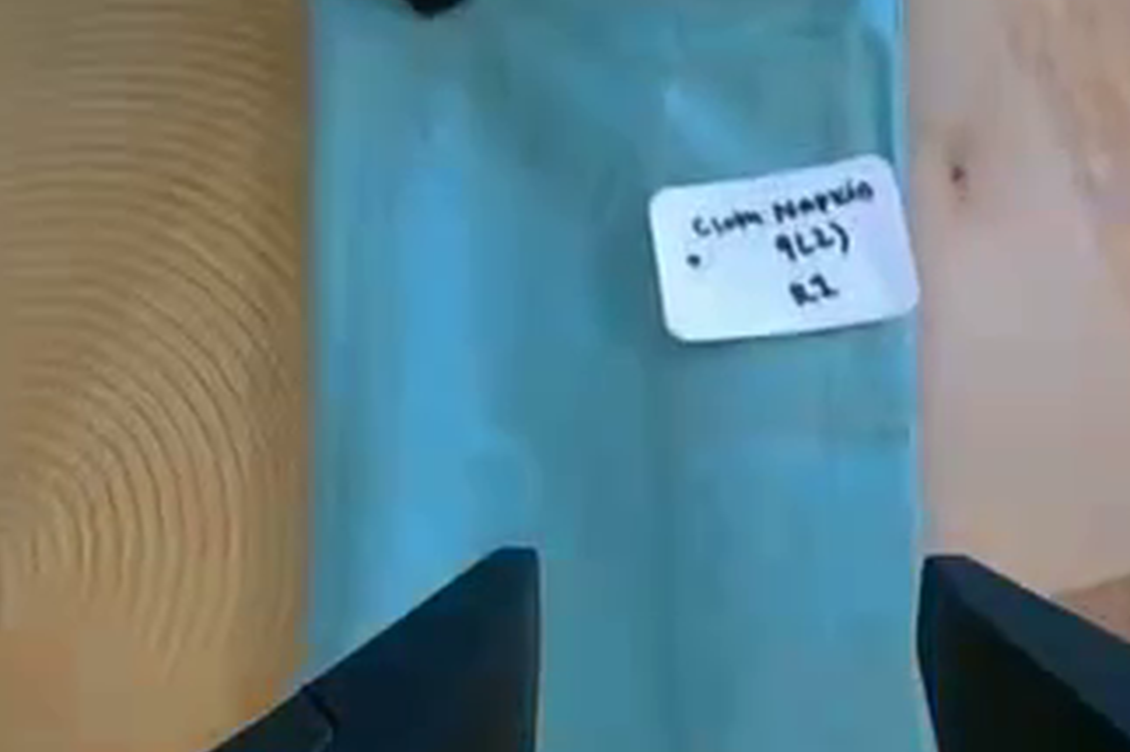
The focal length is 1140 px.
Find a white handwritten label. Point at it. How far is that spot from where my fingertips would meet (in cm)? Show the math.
Where the fingertips would meet: at (745, 609), depth ≈ 10.9 cm
White handwritten label: at (785, 253), depth ≈ 23.6 cm
Ahead = object depth - fingertip depth = 23.6 - 10.9 = 12.7 cm
Right of the fingertips ≈ 2.1 cm
Down from the fingertips ≈ -5.2 cm
Straight-line distance = sqrt(ahead^2 + right^2 + down^2) = sqrt(12.7^2 + 2.1^2 + (-5.2)^2) = 13.9 cm
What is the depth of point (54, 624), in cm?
26.2
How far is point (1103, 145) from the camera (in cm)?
23.5
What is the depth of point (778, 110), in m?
0.246
